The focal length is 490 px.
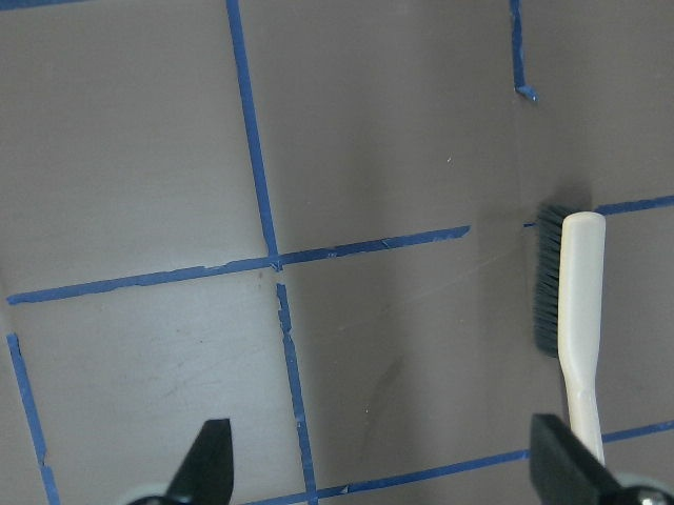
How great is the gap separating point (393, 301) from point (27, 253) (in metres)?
0.327

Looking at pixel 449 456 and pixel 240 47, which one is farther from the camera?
pixel 449 456

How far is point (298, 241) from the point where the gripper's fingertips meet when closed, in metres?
0.298

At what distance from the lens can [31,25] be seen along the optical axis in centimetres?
39.6

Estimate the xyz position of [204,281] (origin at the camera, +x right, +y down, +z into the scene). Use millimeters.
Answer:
(-122, 24, 442)

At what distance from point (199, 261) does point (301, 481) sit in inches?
9.39

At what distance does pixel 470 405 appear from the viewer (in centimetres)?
48.8

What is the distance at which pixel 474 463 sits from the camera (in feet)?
1.632

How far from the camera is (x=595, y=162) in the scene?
46.2 cm

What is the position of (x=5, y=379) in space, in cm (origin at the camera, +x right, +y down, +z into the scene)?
(-30.0, 11.2, 43.7)

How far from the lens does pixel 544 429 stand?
0.135 m

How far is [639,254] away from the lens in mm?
481

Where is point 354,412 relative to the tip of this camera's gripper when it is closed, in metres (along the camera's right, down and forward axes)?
(0.002, 0.097, 0.316)

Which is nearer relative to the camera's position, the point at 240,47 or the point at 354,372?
the point at 240,47

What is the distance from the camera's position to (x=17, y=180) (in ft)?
1.354

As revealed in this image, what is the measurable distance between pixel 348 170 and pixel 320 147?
0.032m

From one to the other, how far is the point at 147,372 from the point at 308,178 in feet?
0.759

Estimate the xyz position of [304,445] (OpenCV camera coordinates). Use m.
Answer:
(-0.034, 0.186, 0.476)

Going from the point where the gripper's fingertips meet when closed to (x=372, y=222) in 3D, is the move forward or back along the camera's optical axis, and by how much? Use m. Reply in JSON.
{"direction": "forward", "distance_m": 0.289}

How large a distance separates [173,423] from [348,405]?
16.6 cm

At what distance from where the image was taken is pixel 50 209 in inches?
16.50

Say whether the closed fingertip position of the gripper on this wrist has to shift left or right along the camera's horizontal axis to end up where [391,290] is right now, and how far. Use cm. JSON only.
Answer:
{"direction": "right", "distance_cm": 3.6}

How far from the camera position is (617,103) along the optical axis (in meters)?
0.456

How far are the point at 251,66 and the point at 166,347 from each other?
26.2 centimetres

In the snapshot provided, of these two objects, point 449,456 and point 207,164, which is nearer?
point 207,164
